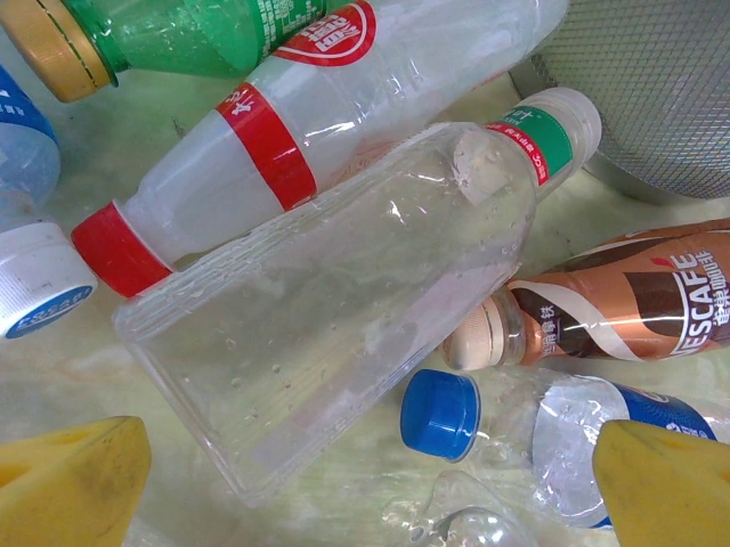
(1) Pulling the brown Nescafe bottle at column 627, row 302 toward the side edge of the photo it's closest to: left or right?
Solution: Right.
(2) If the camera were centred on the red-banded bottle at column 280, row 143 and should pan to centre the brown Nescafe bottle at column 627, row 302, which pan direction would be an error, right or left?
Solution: Left.
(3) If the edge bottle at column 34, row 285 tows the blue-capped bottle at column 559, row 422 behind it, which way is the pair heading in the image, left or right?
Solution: Left.
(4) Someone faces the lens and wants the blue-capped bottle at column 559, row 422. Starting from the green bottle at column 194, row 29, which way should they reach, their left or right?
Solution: Left.
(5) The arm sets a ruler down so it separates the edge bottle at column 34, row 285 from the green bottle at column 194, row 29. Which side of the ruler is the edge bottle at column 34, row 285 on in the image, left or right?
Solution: Left.
